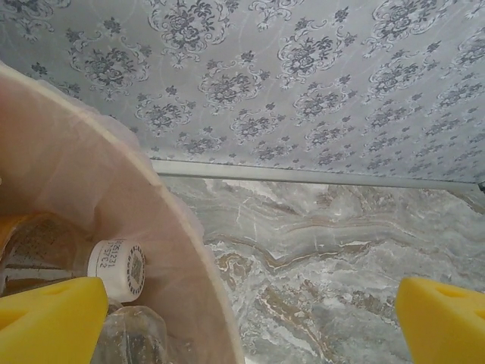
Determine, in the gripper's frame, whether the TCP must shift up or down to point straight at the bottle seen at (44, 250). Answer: down
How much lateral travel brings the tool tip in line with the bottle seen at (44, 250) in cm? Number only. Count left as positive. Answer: 10.2
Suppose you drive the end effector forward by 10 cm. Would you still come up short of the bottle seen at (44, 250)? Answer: no
